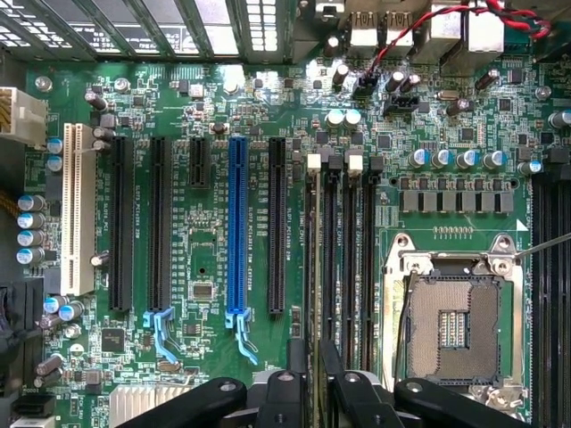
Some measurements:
### Were this image turned on its side counterclockwise, would the empty CPU socket be shown above or below the ram?
above

### False or true: from the camera, it is false that the ram is right of the empty CPU socket?
true

